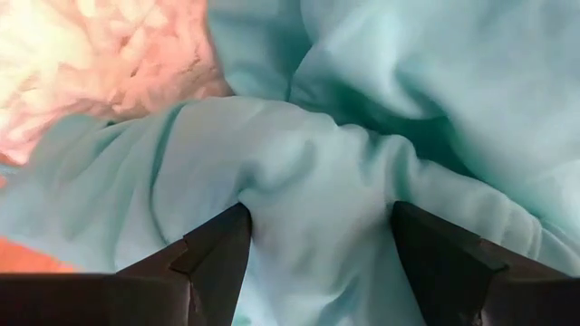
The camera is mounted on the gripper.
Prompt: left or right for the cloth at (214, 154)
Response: left

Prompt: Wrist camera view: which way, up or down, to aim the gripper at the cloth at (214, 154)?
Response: up

